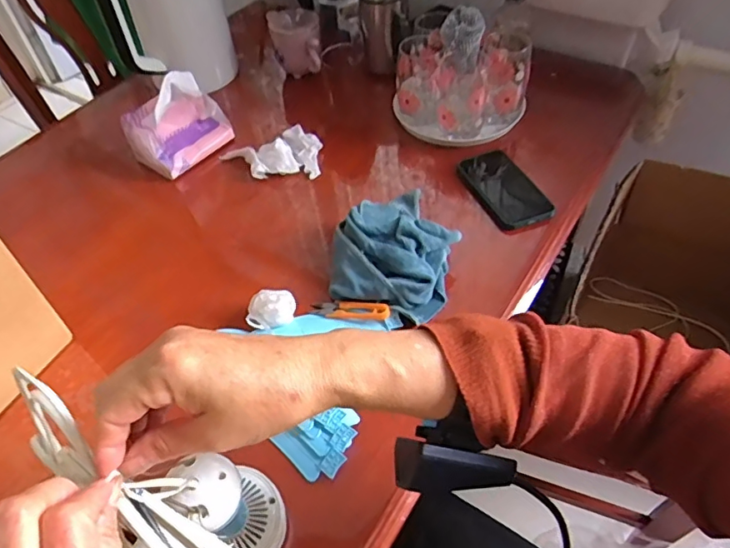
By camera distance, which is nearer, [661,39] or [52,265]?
[52,265]

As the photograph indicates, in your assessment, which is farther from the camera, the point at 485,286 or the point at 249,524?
the point at 485,286

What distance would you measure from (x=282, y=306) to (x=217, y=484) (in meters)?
0.240

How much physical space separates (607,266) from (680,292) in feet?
0.378

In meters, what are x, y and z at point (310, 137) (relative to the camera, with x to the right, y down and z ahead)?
(-0.078, -0.192, 0.762)

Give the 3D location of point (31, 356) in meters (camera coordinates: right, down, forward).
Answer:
(-0.334, 0.083, 0.516)

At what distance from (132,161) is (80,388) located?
0.378 metres

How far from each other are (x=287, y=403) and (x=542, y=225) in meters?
0.464

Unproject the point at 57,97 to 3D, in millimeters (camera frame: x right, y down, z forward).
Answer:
(-1251, -713, 2173)

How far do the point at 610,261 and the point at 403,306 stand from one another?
1.617ft

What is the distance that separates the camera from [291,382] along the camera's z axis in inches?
10.41

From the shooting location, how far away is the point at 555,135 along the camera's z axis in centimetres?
82.0

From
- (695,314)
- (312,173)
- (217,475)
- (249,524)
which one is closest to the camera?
(217,475)

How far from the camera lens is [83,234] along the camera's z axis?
2.246ft

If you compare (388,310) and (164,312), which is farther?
(164,312)

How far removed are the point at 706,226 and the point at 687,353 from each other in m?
0.575

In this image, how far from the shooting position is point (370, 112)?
903 mm

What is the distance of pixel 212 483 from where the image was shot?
0.331 m

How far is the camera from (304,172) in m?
0.738

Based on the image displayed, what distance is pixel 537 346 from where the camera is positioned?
0.294m

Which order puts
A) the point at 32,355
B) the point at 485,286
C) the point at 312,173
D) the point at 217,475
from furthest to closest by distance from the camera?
the point at 312,173 > the point at 485,286 > the point at 32,355 > the point at 217,475

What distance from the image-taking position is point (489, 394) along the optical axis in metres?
0.283

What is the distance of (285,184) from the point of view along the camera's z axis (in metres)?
0.742
